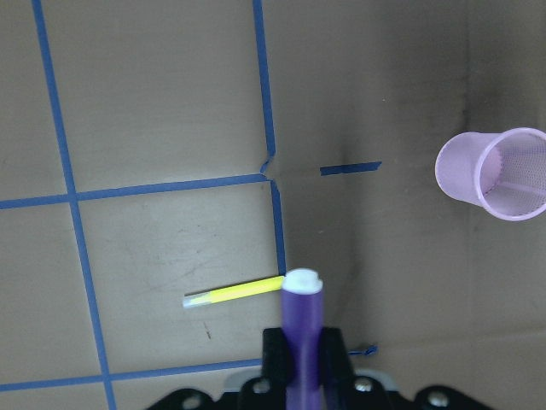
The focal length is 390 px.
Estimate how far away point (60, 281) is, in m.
0.487
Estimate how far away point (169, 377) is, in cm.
51.5
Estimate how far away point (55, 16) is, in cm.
43.3
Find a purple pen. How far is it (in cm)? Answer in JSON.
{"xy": [302, 285], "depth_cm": 14.4}
